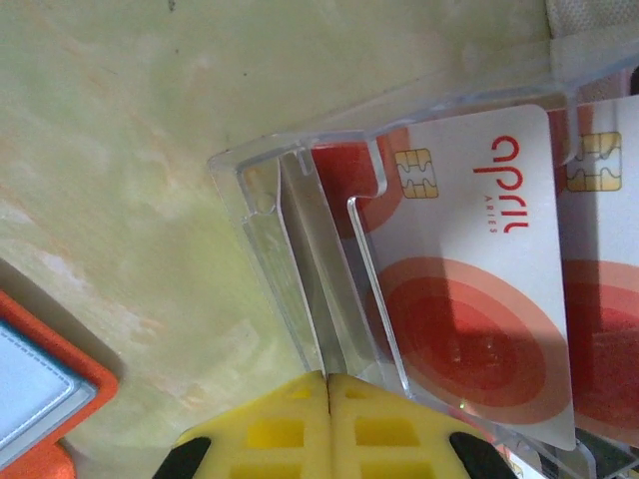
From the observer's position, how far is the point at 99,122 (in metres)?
0.10

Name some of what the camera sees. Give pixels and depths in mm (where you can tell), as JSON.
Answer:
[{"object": "thin grey card", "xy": [305, 269]}, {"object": "credit cards", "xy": [469, 289], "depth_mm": 85}, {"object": "clear plastic stand", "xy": [254, 171]}]

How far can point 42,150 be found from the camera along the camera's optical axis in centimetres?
10.3

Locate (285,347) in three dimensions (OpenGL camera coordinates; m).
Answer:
(-0.014, -0.040, -0.144)

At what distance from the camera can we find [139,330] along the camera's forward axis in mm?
126

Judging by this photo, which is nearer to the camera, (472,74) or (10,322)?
(10,322)

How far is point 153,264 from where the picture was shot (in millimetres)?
121

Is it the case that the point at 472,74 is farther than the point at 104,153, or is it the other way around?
the point at 472,74

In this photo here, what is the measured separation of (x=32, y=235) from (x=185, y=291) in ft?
0.15

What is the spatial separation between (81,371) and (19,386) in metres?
0.01

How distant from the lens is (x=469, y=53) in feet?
0.43

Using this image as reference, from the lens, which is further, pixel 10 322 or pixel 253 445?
pixel 10 322

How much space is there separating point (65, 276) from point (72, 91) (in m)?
0.05

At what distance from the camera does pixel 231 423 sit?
0.07 metres

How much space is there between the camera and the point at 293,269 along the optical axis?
0.14m

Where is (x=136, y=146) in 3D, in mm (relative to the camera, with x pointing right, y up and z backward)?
(-53, 27, -110)

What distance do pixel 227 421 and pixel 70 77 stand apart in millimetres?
95

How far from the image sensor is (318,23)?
0.12 metres
